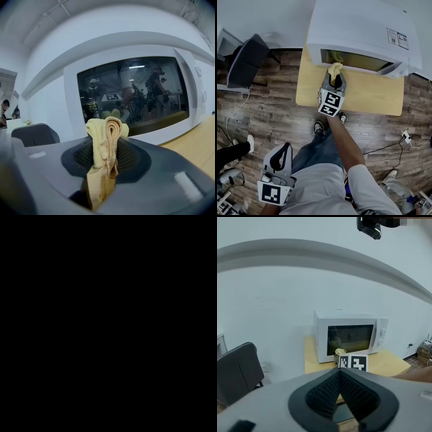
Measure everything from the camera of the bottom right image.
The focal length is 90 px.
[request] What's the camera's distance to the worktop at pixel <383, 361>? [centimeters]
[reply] 46.7 cm
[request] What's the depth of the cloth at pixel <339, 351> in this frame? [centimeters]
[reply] 40.7 cm
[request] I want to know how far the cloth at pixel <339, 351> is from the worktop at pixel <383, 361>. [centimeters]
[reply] 31.8 cm
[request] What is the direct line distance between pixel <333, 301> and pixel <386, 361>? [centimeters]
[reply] 64.5 cm
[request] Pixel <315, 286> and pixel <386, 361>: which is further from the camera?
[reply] Pixel <315, 286>
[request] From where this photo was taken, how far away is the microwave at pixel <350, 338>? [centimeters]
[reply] 45.7 cm
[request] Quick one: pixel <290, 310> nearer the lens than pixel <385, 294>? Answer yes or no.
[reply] Yes
